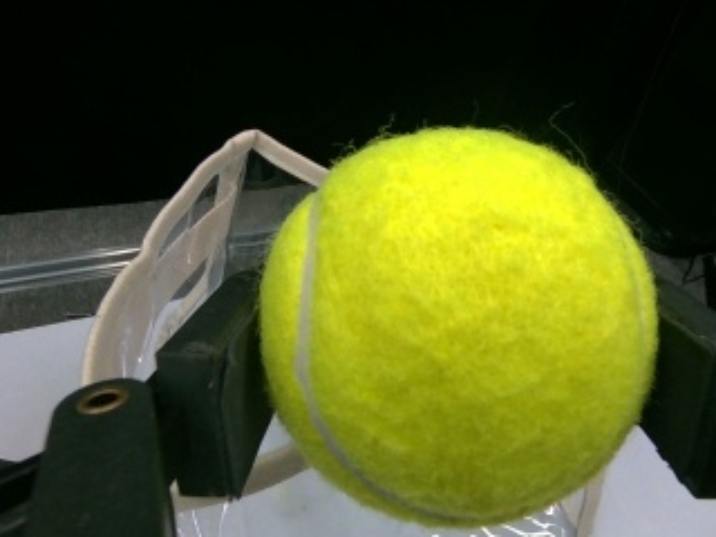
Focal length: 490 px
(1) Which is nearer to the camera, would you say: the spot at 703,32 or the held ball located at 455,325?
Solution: The held ball located at 455,325.
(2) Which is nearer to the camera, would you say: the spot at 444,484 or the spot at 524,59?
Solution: The spot at 444,484.
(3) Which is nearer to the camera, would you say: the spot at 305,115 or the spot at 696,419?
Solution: The spot at 696,419.
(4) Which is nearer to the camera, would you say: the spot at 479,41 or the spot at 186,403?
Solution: The spot at 186,403.
